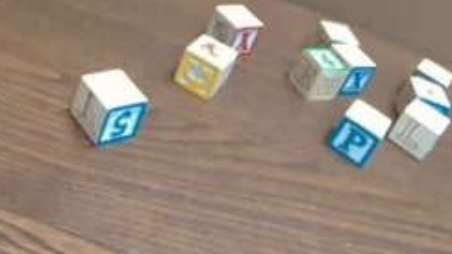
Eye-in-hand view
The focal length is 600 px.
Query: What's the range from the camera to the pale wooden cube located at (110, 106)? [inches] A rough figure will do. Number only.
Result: 13
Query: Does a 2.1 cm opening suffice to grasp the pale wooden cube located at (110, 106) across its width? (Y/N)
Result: N
